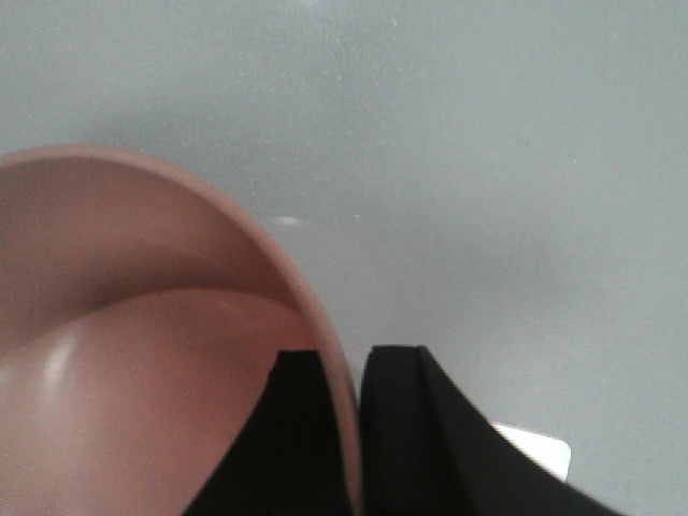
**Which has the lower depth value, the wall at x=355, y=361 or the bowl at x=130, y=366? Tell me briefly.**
The bowl is in front.

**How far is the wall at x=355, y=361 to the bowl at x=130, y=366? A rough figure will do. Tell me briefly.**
Straight line: 7cm.

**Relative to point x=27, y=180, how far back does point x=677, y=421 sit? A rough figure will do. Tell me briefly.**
Looks like 5cm.

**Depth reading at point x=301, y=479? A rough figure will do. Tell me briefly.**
It's about 8cm away.

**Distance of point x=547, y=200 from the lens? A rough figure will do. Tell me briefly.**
Approximately 18cm.

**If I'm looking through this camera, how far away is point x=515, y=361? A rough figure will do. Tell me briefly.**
It's roughly 18cm from the lens.

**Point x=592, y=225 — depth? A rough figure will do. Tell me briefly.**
18cm.

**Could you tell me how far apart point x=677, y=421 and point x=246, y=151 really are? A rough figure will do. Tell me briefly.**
About 17cm.

